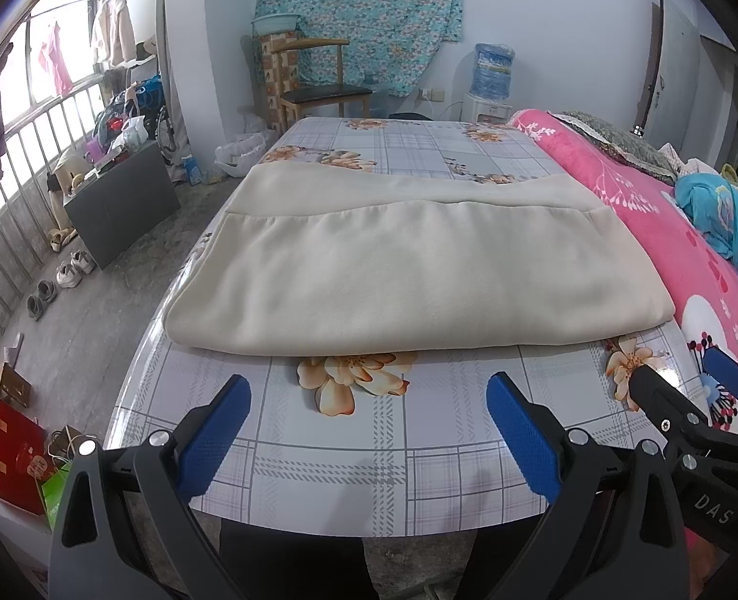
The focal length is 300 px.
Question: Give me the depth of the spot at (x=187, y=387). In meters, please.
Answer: 0.197

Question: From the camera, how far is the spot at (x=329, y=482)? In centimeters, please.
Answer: 15.9

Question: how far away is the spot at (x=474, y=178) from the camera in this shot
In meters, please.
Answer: 0.417

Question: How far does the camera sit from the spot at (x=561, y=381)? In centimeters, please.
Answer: 20.0

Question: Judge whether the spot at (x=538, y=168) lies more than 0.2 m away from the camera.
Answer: Yep.

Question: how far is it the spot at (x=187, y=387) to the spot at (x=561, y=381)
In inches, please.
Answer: 12.0

